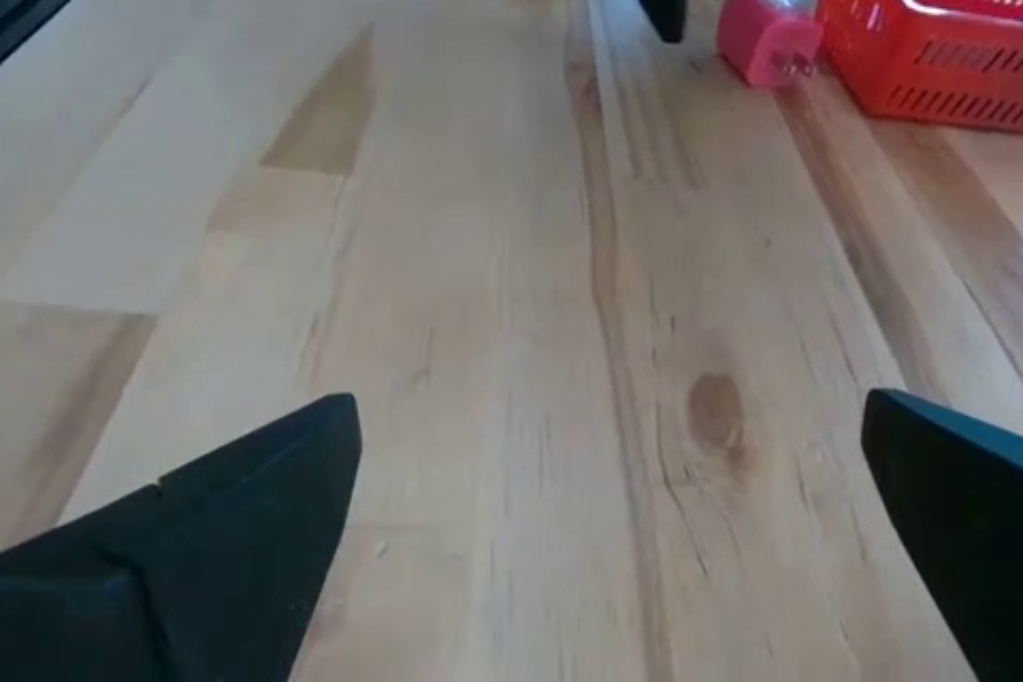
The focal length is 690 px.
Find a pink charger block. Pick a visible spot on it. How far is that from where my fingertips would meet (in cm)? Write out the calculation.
Where the fingertips would meet: pixel (631, 416), depth ≈ 10.9 cm
Pink charger block: pixel (768, 33), depth ≈ 32.4 cm
Ahead = object depth - fingertip depth = 32.4 - 10.9 = 21.5 cm
Right of the fingertips ≈ 8.6 cm
Down from the fingertips ≈ -14.4 cm
Straight-line distance = sqrt(ahead^2 + right^2 + down^2) = sqrt(21.5^2 + 8.6^2 + (-14.4)^2) = 27.3 cm
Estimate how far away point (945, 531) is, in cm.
8.8
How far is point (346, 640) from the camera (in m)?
0.139
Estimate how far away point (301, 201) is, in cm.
22.8
